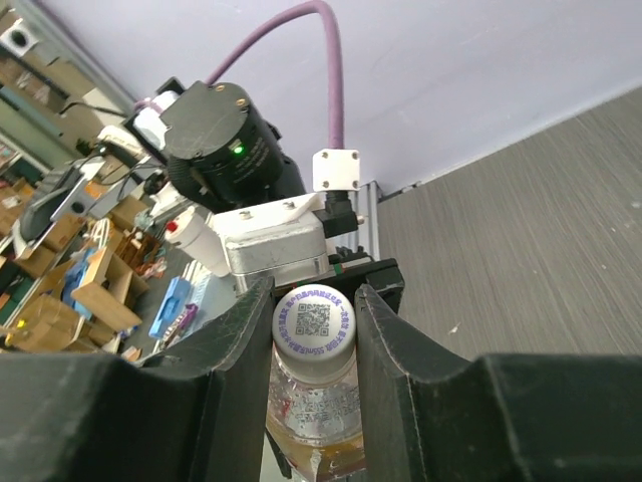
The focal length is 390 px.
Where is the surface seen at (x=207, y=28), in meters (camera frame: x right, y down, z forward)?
(-0.189, -0.347, 0.639)

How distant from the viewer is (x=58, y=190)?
633 mm

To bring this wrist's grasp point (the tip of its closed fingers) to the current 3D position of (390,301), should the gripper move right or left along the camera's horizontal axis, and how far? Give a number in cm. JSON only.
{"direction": "right", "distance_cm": 4.2}

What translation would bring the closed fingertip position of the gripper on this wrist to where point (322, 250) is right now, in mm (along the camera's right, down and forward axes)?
(3, -14, 20)

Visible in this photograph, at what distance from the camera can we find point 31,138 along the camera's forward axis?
432.8cm

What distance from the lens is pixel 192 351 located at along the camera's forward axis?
7.8 centimetres

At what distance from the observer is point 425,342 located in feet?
0.28

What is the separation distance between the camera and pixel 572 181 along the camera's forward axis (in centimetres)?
55.1

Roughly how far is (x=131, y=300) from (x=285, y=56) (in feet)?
8.83

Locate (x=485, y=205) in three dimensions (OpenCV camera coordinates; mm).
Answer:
(255, -55, 616)

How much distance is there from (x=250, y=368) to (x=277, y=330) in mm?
38

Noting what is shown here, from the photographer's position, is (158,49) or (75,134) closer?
(158,49)

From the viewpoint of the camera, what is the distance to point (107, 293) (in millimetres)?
2517

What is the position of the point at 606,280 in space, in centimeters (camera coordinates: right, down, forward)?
(32.3, 4.6, 44.2)

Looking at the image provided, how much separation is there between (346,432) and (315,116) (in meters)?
0.67

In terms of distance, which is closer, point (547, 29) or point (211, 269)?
point (547, 29)

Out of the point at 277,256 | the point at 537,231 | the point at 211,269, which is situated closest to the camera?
the point at 277,256

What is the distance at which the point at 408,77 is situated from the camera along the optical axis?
2.204ft

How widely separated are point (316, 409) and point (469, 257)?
483 mm

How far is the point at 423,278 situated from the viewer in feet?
1.95

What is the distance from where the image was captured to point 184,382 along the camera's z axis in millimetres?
44

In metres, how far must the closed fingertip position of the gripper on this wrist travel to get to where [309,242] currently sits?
0.02

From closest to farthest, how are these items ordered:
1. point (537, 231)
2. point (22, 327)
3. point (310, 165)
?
point (537, 231) < point (310, 165) < point (22, 327)

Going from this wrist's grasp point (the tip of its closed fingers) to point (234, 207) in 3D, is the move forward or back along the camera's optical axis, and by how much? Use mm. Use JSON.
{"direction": "forward", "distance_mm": 103}

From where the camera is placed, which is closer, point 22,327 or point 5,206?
point 22,327

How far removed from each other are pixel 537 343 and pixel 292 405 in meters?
0.40

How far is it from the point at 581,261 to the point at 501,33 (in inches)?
14.92
